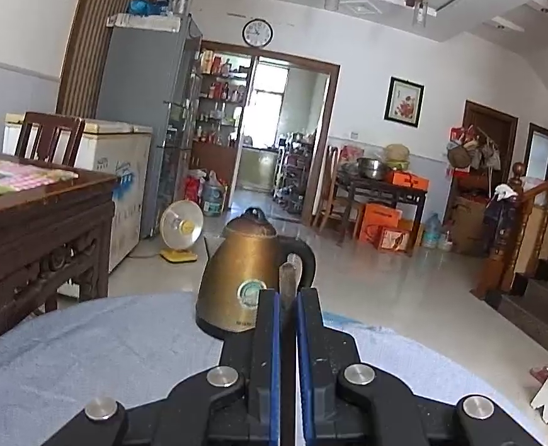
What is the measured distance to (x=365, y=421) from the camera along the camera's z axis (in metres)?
0.072

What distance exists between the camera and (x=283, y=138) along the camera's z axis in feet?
16.324

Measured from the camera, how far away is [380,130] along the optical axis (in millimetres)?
4723

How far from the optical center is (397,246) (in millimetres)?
4286

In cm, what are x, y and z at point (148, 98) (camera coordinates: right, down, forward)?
(-98.6, -96.6, 281.1)

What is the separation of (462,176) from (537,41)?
2.179m

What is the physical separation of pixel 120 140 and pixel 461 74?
455.4 cm

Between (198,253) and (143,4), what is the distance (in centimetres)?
202.7

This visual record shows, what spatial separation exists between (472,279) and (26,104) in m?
4.105

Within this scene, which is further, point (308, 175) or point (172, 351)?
point (308, 175)

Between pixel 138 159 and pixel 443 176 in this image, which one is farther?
pixel 443 176

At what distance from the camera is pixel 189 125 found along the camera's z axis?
12.792 ft

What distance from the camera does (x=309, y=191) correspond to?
193.10 inches

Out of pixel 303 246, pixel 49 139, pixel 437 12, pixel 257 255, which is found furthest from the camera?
pixel 437 12

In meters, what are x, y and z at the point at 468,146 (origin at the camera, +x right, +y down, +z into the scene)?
(2.648, -1.011, 4.726)

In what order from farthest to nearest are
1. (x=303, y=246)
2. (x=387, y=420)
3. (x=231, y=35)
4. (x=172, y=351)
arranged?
1. (x=231, y=35)
2. (x=303, y=246)
3. (x=172, y=351)
4. (x=387, y=420)

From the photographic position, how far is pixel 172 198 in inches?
142.09

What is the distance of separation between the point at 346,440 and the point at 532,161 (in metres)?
6.332

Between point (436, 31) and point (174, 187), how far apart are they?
3699mm

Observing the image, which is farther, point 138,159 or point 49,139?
point 138,159

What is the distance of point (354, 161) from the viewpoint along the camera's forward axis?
450.0cm

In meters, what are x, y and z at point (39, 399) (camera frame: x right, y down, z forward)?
(-0.301, 0.231, 0.393)

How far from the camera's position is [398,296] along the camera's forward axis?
2.838m
